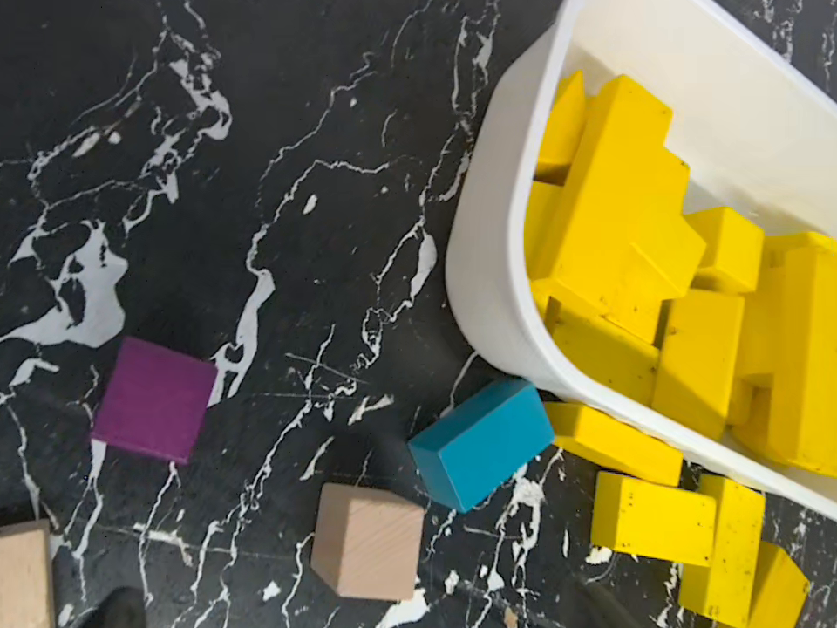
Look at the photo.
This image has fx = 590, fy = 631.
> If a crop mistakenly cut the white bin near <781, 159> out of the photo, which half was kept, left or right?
left
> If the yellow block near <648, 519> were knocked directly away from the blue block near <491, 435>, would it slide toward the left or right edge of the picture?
right
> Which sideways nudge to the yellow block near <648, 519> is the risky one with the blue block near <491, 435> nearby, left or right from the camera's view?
left
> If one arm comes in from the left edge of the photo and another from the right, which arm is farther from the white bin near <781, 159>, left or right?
left
